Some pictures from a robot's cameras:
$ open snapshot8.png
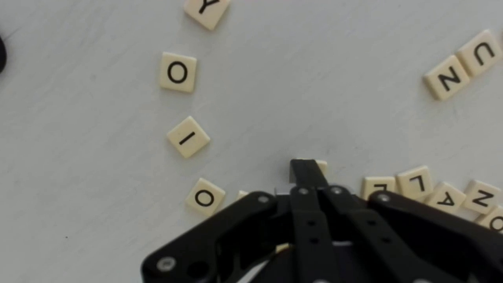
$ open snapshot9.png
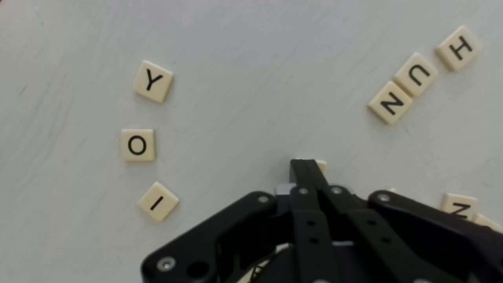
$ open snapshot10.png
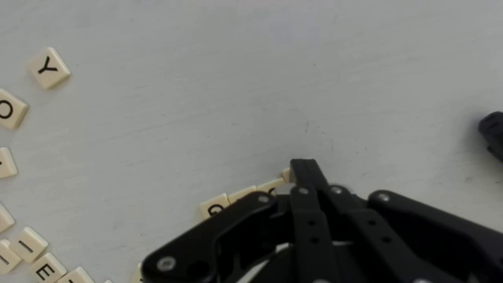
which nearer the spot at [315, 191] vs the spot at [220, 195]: The spot at [315, 191].
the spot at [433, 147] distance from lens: 0.178 meters.
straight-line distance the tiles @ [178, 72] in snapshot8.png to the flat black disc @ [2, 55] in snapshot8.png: 0.093 meters.
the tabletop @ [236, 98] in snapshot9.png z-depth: 0.171 meters.
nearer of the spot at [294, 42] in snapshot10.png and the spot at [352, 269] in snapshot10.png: The spot at [352, 269] in snapshot10.png.
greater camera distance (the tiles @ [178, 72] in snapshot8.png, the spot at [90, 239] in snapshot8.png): The spot at [90, 239] in snapshot8.png.
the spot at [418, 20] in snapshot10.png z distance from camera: 0.165 meters.
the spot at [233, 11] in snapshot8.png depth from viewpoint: 0.153 meters.
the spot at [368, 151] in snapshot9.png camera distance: 0.178 meters.
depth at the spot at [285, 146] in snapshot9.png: 0.176 meters.
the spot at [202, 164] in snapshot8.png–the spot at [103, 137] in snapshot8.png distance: 0.060 meters.
